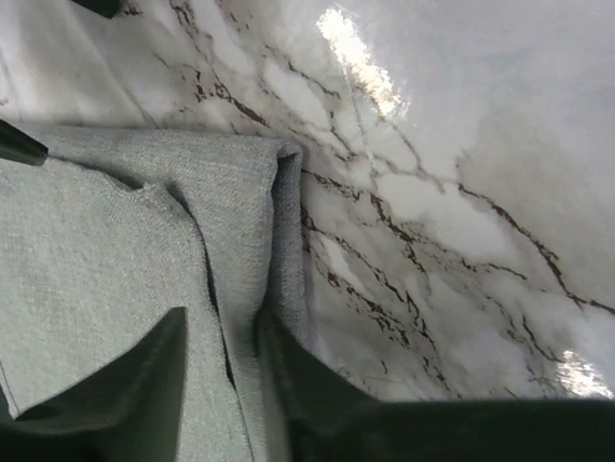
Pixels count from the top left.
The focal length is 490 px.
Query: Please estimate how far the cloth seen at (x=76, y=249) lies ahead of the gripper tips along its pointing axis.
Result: 5.8 centimetres
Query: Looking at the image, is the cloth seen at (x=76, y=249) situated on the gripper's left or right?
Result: Left
